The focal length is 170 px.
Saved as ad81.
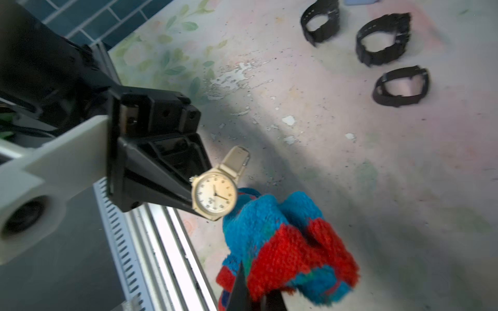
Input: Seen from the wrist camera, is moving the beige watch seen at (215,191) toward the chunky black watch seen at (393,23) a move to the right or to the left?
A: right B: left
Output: A
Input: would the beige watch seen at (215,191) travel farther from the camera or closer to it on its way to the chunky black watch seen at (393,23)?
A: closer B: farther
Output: B
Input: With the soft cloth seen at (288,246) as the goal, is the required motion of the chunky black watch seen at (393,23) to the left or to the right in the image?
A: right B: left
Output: B
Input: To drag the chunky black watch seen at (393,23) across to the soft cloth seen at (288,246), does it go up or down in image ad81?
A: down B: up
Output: A
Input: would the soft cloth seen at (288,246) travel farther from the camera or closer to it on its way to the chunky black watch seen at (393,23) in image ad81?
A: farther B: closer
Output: A
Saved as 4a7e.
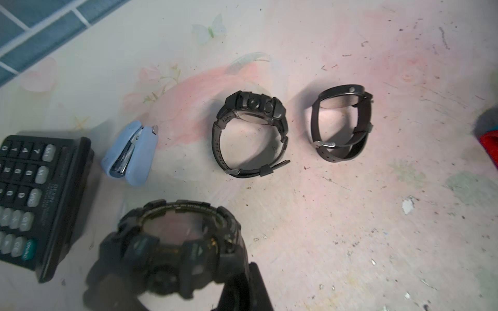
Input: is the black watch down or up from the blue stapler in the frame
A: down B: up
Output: B
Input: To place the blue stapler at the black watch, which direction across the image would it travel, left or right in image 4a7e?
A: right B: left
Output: A
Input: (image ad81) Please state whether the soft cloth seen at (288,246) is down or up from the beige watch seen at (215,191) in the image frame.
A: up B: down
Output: B
